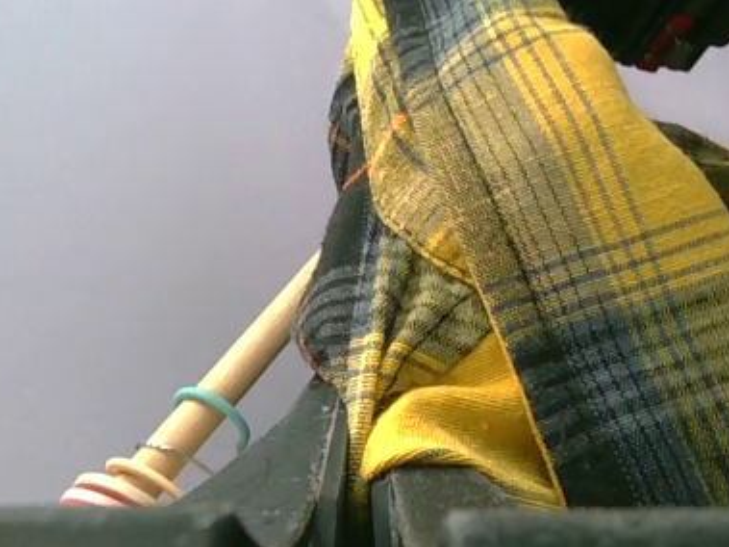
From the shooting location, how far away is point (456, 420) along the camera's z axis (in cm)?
10.3

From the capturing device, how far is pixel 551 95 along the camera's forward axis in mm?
118

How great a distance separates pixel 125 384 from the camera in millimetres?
739

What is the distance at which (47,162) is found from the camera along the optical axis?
730mm

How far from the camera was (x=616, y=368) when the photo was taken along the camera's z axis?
104mm

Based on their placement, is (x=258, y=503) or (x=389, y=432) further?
(x=389, y=432)

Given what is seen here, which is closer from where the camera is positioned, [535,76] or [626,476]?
[626,476]

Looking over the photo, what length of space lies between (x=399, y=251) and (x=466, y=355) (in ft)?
0.067

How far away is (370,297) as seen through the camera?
123mm

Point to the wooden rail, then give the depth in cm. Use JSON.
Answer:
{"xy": [251, 355], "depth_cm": 49.9}

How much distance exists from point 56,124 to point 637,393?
0.741 m

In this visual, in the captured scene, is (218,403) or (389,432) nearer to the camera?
(389,432)

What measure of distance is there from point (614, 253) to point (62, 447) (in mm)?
686

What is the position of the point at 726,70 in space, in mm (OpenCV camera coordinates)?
(342, -192, 708)

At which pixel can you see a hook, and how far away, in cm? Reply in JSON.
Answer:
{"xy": [214, 413], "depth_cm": 48.0}

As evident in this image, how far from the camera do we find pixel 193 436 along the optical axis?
18.36 inches

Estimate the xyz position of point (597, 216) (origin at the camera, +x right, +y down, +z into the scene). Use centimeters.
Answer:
(3.4, -0.8, 11.0)

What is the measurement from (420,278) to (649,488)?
4.6cm

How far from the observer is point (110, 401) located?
0.728 meters
